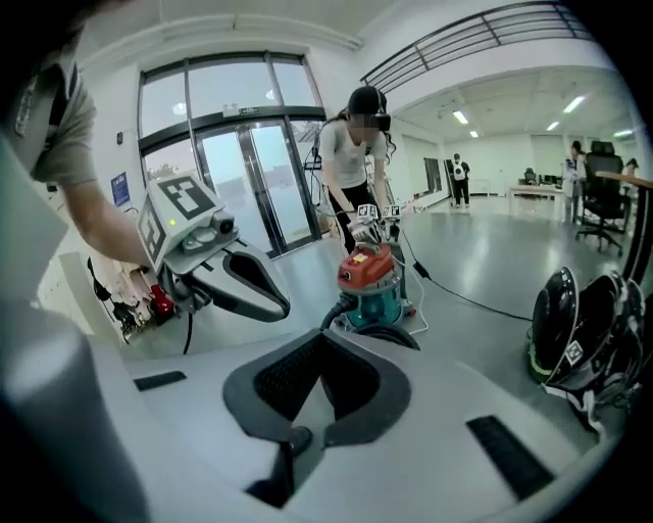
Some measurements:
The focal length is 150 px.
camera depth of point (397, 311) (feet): 2
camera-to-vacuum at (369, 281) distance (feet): 2
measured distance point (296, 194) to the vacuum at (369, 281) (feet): 9
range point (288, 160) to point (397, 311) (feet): 10
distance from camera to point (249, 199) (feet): 8
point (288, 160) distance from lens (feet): 9
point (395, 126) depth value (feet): 11
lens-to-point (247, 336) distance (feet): 3
